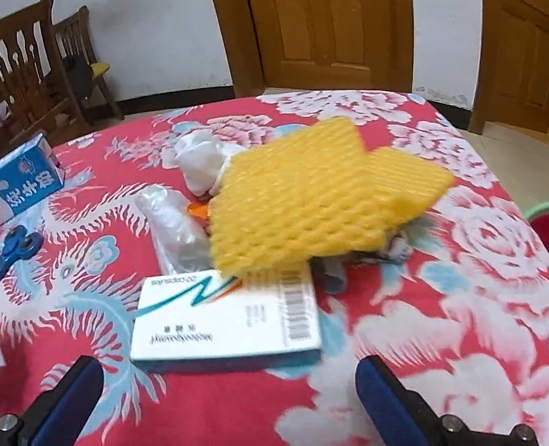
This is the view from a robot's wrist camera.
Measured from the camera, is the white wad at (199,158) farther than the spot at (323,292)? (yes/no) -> Yes.
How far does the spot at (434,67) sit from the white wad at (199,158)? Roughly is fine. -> 157 cm.
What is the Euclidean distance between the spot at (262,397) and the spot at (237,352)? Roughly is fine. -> 3 cm.
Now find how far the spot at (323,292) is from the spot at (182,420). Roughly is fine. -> 10 cm.
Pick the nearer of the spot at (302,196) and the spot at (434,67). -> The spot at (302,196).
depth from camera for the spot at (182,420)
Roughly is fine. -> 12 cm.
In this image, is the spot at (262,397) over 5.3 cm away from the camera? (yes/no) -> Yes.
